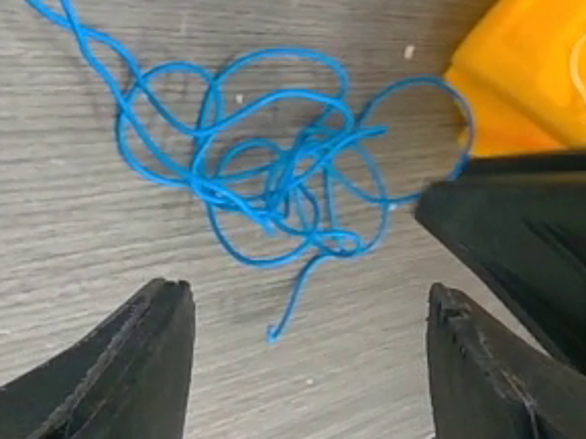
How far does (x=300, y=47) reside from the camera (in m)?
0.264

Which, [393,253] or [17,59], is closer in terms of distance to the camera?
[17,59]

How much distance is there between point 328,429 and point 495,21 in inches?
7.04

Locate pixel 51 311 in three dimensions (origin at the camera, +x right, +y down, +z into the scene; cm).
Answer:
(-6.9, 2.7, 23.2)

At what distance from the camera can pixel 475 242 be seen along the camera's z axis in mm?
233

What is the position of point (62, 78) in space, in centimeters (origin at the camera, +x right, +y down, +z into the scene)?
(-6.1, -3.7, 21.3)

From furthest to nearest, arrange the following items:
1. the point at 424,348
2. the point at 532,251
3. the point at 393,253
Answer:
1. the point at 424,348
2. the point at 393,253
3. the point at 532,251

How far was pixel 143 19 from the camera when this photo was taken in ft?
0.732

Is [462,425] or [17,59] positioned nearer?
[462,425]

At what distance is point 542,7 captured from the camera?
28.6cm

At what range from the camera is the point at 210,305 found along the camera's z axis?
27.3 cm

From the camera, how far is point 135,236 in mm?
244

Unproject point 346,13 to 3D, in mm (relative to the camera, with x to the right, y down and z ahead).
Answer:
(19, -71, 273)

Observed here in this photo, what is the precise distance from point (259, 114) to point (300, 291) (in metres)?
0.074

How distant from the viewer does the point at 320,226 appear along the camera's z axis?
29.6 cm

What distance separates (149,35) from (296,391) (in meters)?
0.155

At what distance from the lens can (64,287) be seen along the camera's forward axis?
23.2 cm

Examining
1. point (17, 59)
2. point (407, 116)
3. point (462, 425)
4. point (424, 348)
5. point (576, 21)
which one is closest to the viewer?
point (462, 425)

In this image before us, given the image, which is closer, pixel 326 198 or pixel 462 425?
pixel 462 425

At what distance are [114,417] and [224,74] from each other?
16.5 centimetres

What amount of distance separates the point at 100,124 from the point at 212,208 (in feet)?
0.157

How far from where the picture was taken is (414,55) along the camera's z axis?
11.91 inches

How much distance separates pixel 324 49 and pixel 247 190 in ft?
0.180
